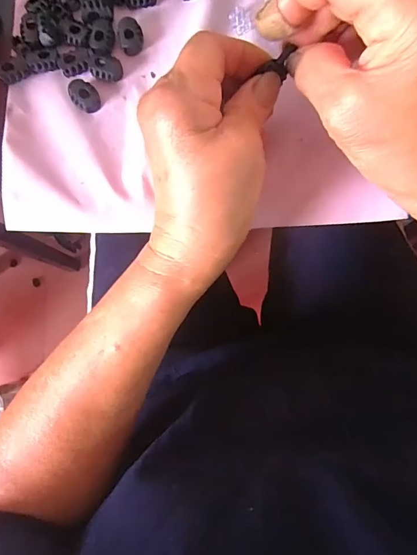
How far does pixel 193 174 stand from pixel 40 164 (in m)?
0.129

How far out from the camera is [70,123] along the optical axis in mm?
262

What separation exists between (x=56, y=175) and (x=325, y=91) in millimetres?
175

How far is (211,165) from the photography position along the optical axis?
0.184m

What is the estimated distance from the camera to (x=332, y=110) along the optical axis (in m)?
0.173

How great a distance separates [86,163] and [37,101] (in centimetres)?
5.8

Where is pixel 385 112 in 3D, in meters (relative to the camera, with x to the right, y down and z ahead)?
(0.073, -0.068, 0.161)

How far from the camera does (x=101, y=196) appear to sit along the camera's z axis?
0.840 feet

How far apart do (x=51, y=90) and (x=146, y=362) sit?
19.4 centimetres

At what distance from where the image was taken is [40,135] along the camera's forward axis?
10.33 inches

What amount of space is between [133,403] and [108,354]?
1.82 inches

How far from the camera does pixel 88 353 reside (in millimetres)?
222

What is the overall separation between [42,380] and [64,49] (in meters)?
0.219

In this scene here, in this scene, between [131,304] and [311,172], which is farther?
[311,172]

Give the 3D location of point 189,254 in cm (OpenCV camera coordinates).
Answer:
(-1.0, -1.2, 20.4)

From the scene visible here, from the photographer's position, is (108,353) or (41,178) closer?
(108,353)

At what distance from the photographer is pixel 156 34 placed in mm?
265

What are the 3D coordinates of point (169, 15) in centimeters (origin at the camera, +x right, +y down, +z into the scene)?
(-2.7, -17.9, 26.5)

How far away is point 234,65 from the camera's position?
0.687 feet

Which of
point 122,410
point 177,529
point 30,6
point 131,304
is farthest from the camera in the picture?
point 30,6

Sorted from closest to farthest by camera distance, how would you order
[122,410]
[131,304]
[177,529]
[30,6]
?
[177,529] → [131,304] → [122,410] → [30,6]

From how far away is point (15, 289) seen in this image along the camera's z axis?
108.4 cm

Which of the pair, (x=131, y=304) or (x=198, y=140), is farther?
(x=131, y=304)
